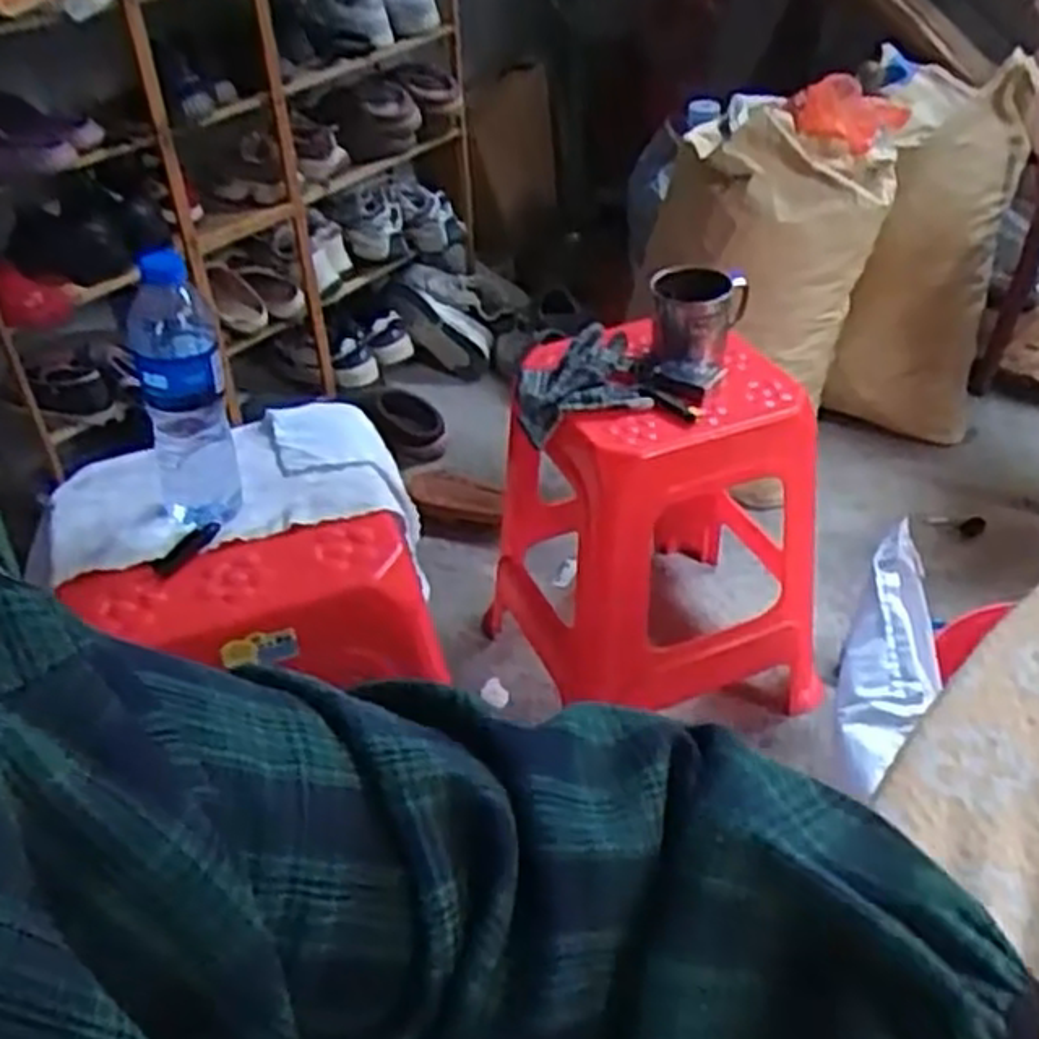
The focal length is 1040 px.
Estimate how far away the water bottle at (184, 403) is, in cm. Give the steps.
Edge pixels: (152, 251), (213, 524)
Physical span ≈ 22.0 cm
Apparent span = √((213 − 152)² + (524 − 251)²) = 280 px
Depth = focal length × physical span ÷ apparent span = 1040 × 22.0 ÷ 280 = 81.7 cm
